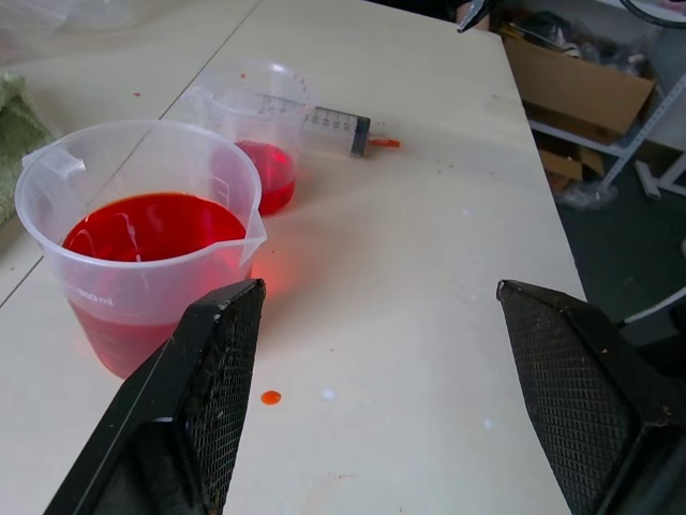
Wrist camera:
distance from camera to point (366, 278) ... 30 centimetres.
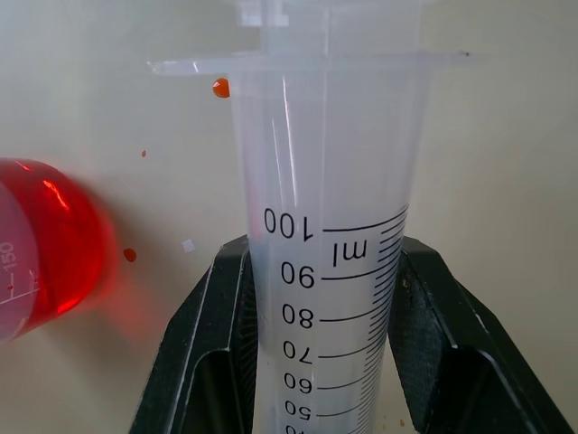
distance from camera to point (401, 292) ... 8 centimetres.
